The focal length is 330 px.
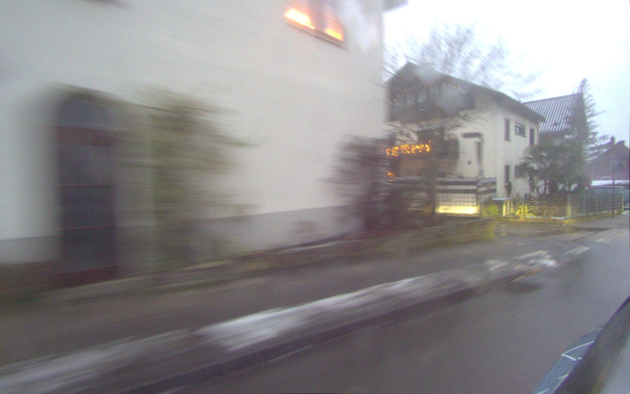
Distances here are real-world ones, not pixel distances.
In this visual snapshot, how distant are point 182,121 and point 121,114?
0.93m

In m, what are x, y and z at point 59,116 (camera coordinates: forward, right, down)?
(4.28, -3.31, -0.97)

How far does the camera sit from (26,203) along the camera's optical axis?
13.0 feet

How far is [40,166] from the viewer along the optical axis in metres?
4.09

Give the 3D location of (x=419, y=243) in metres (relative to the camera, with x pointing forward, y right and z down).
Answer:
(8.07, 2.70, 1.19)

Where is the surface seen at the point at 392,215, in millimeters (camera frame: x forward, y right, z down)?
(8140, 2047, 528)

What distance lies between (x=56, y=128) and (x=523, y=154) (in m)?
25.6

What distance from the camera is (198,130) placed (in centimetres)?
531

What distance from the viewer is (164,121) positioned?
4578mm

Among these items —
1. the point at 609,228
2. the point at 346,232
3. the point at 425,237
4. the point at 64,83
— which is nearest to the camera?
the point at 64,83

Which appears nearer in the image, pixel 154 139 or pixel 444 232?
pixel 154 139

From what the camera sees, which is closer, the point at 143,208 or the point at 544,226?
the point at 143,208

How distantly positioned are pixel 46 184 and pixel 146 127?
1.41m

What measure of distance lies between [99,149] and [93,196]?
63 centimetres

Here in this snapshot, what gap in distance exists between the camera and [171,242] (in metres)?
4.80

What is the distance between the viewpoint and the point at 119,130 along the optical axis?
4.65 metres

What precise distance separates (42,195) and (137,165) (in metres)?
1.13

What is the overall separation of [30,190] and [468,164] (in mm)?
20921

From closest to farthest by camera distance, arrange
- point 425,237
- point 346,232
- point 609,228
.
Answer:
point 346,232
point 425,237
point 609,228

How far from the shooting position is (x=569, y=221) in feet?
48.3

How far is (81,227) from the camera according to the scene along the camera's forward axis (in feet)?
14.4

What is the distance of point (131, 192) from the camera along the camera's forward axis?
15.7ft

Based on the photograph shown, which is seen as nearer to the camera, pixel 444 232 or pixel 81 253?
pixel 81 253
